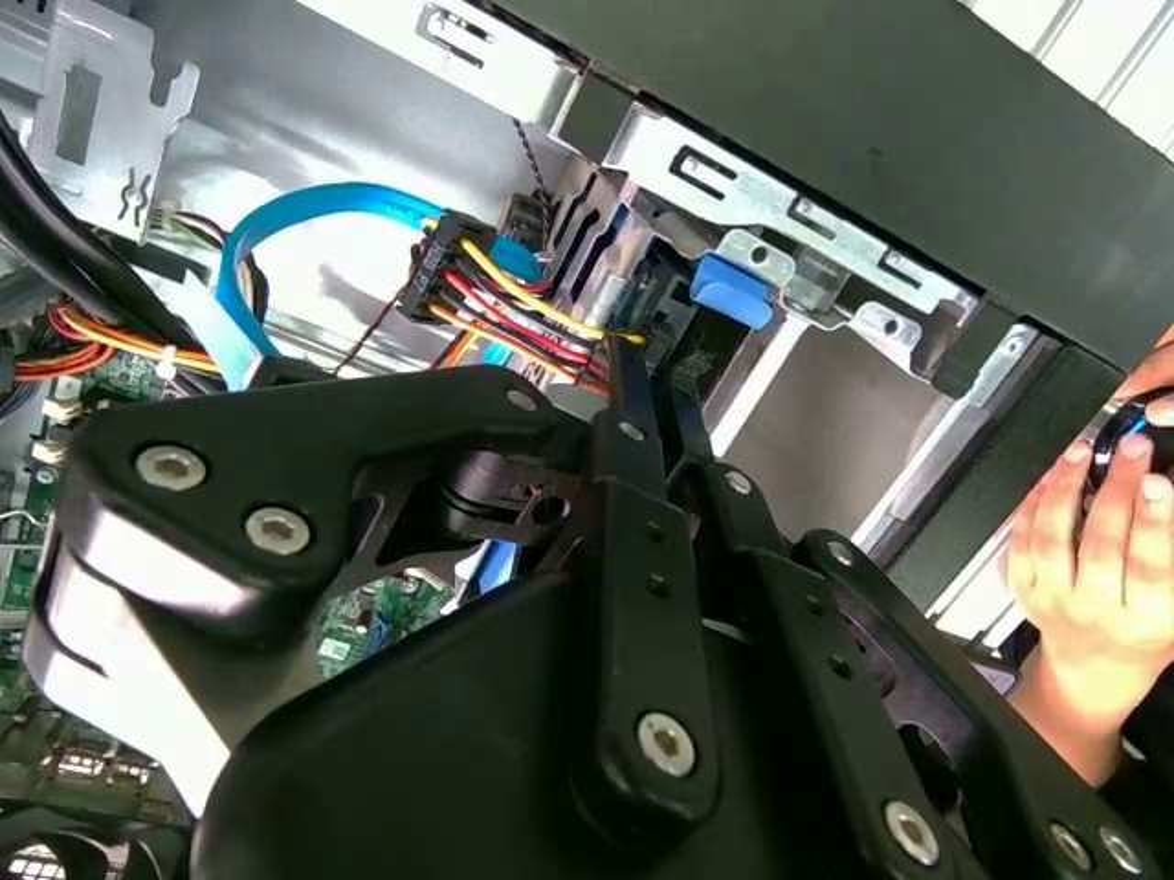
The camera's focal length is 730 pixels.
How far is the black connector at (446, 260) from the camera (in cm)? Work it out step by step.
Actual size: about 2.4 cm
Endpoints: (409, 316), (475, 219)
Apparent size = sqrt((475 - 409)^2 + (316 - 219)^2) = 117 px
Depth = focal length * actual size / apparent size = 730 * 2.4 / 117 = 15.0 cm
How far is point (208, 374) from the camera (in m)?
0.221
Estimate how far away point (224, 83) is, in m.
0.258
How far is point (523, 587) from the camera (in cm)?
8.5
